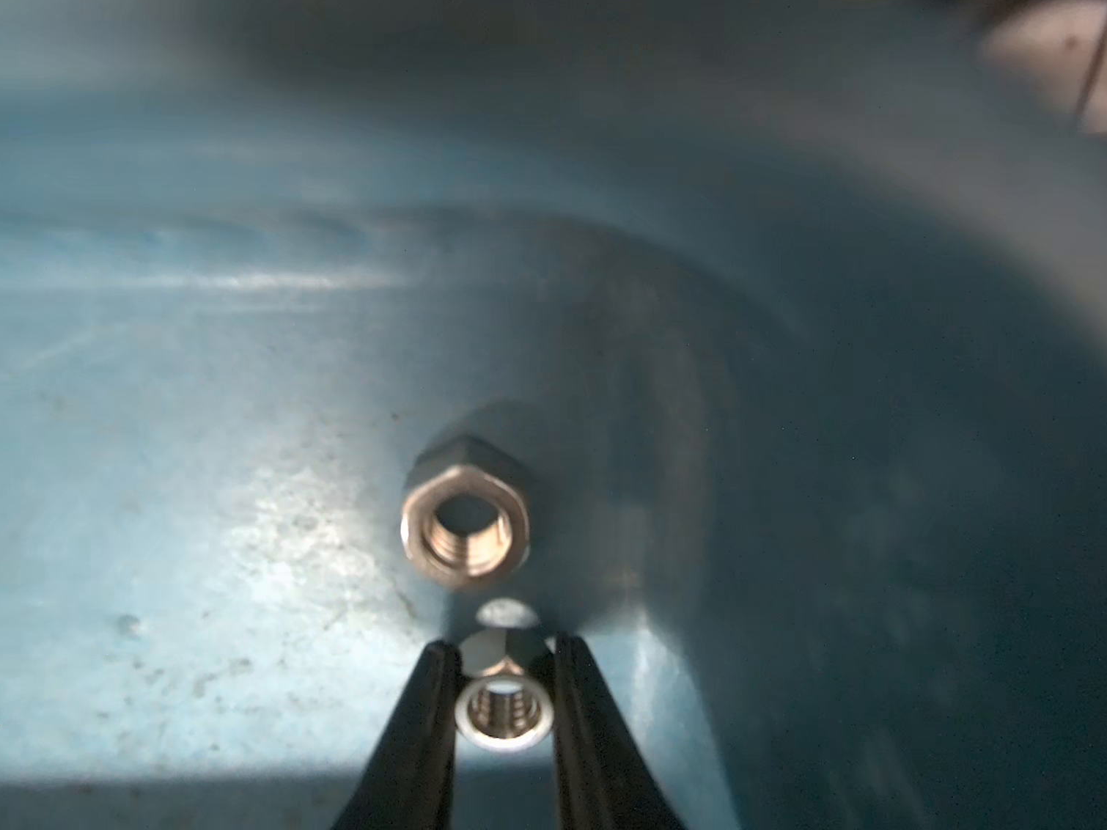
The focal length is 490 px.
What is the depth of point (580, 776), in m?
0.07
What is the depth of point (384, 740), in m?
0.07
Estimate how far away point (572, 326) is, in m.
0.08
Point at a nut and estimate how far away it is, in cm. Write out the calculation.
Position in the image: (471, 471)
Edges: (450, 442), (475, 586)
Size in the image = √((475 − 450)² + (586 − 442)²) = 146 px
True size ≈ 2.5 cm
Depth = focal length × true size ÷ size in the image = 490 × 2.5 ÷ 146 = 8.4 cm
